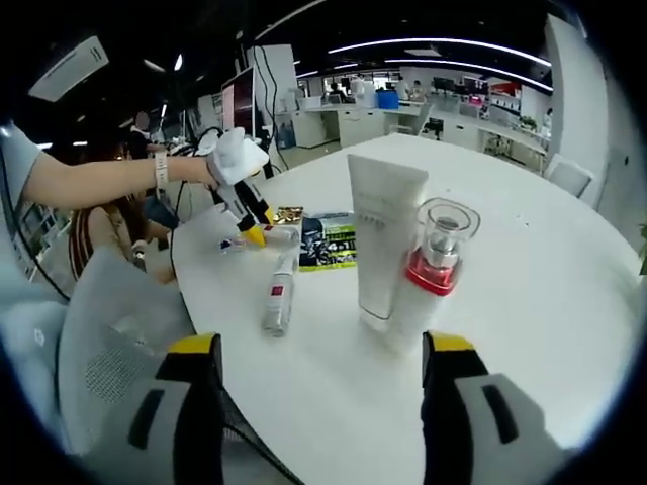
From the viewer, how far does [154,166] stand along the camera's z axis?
0.23m

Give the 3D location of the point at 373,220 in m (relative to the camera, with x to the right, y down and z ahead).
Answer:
(0.037, -0.015, 0.150)

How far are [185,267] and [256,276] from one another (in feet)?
0.57

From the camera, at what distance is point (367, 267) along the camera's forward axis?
0.18 metres

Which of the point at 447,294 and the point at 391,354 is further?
the point at 391,354

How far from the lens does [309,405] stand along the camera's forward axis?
16.6 cm

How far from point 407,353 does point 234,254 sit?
32.8 cm

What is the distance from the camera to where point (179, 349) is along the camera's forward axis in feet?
0.25

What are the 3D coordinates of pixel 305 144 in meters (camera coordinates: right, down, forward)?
(-0.289, -1.768, 3.618)

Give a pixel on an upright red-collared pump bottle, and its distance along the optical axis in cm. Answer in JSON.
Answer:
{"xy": [435, 268], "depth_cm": 11.9}

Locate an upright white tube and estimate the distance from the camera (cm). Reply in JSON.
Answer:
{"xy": [382, 232], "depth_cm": 14.9}

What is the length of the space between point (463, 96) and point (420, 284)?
5.24 m

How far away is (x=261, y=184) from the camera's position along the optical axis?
2.063 feet

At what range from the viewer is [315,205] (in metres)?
0.47

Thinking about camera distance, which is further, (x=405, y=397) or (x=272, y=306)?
(x=272, y=306)

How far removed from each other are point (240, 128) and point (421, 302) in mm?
293

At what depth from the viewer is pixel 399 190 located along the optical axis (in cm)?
12.4

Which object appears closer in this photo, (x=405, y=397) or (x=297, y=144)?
(x=405, y=397)

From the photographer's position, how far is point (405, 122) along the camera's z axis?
7.724 ft
